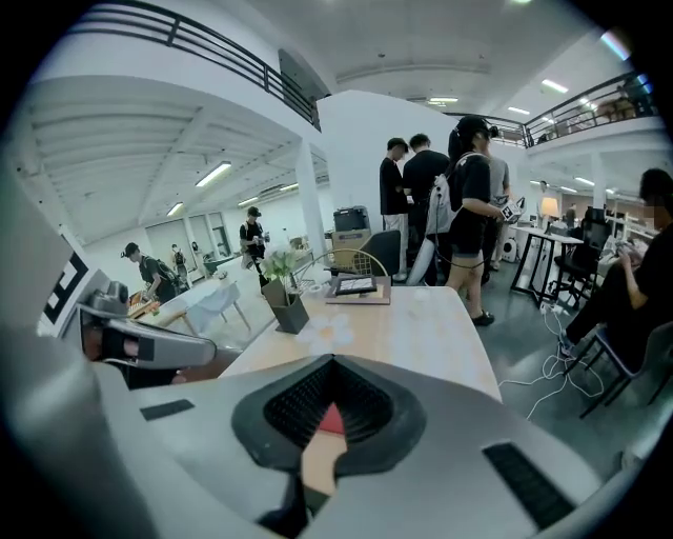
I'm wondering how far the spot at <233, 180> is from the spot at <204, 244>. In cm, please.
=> My estimate is 246.2 cm.
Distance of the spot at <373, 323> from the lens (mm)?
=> I'd estimate 445 mm.
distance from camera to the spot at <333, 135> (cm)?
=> About 259.3 cm.
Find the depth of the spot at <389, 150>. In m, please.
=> Looks like 1.590 m.
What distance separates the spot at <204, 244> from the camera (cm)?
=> I'd estimate 422.1 cm.
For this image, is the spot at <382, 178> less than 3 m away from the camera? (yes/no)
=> yes
